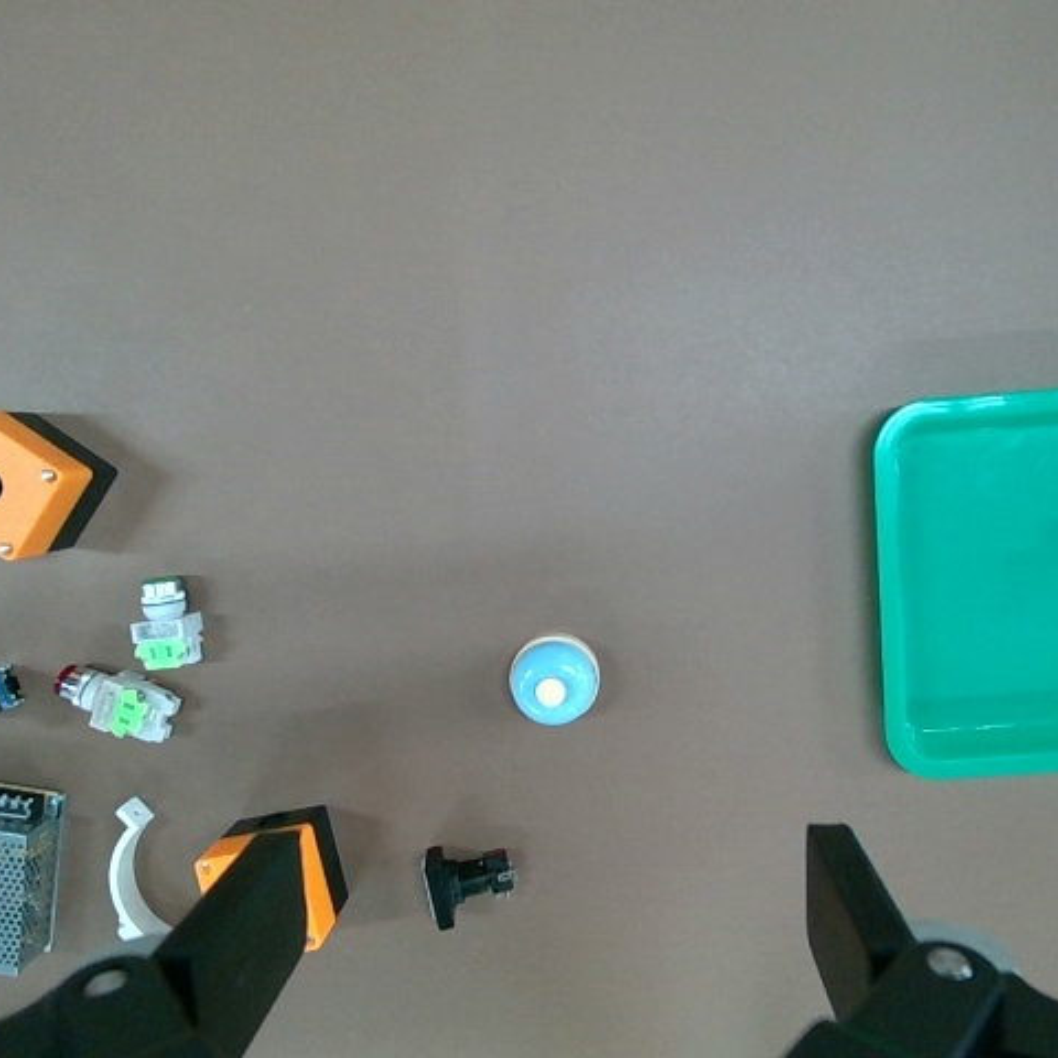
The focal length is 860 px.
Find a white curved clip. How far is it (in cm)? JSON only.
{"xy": [137, 920], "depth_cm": 63.1}
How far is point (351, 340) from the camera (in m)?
0.599
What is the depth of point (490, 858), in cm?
63.2
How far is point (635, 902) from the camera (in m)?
0.641
